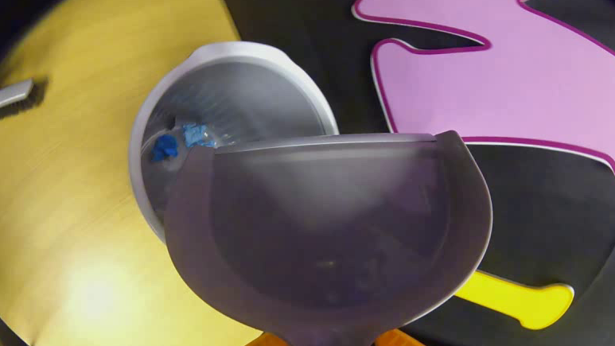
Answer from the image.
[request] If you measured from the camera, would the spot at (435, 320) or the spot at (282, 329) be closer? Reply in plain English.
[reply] Pretty sure it's the spot at (282, 329).
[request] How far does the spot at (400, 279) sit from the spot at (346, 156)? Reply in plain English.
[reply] My estimate is 104 mm.
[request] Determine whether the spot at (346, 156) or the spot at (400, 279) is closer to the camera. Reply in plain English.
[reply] That's the spot at (400, 279).
